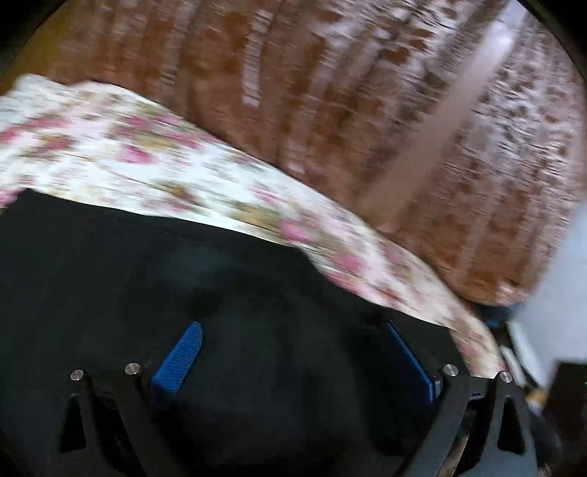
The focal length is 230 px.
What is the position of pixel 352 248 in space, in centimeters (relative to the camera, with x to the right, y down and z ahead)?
(10.9, -1.3, 39.5)

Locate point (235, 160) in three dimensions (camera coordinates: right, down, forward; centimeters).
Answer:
(-10.3, -17.4, 38.1)

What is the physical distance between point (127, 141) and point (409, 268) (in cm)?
67.7

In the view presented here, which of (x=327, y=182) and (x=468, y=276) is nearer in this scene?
(x=327, y=182)

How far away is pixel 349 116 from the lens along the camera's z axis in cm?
42.3

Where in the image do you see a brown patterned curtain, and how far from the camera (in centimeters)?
[330, 92], 38.5 centimeters

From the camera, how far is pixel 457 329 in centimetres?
47.6

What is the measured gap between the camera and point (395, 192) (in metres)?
0.502

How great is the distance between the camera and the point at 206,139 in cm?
39.0

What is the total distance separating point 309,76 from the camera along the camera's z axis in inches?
13.88

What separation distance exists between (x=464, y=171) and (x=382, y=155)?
0.315 meters

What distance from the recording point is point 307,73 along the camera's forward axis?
34.6cm

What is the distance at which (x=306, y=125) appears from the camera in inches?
17.48

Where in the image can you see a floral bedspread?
[109, 146]

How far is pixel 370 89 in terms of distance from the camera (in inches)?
14.51

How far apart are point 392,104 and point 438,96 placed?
132 mm

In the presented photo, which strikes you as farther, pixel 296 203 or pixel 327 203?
pixel 327 203

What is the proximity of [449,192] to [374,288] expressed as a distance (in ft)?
1.605

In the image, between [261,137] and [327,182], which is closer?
[261,137]
